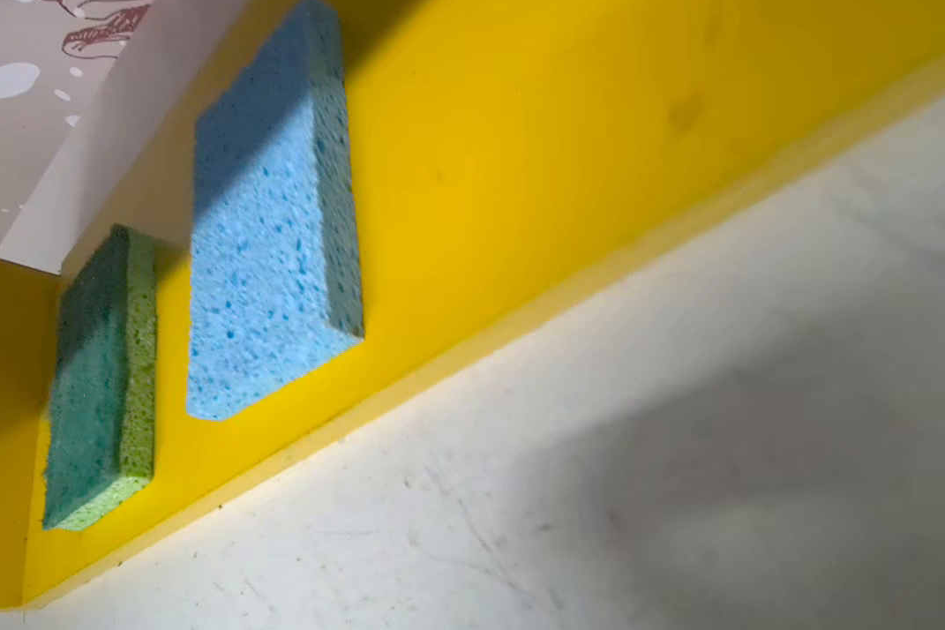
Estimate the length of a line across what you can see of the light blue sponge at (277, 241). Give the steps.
Actual size ≈ 12.1 cm
Edge pixels: (273, 391), (284, 20)
Size in pixels = sqrt((284 - 273)^2 + (391 - 20)^2) = 371 px
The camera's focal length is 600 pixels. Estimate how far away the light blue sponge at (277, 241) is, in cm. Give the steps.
Distance = focal length * actual size / size in pixels = 600 * 12.1 / 371 = 19.6 cm
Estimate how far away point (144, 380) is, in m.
0.251
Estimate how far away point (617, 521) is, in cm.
11.9
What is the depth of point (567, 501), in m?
0.127
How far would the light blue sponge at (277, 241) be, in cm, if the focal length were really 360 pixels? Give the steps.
Distance = focal length * actual size / size in pixels = 360 * 12.1 / 371 = 11.7 cm
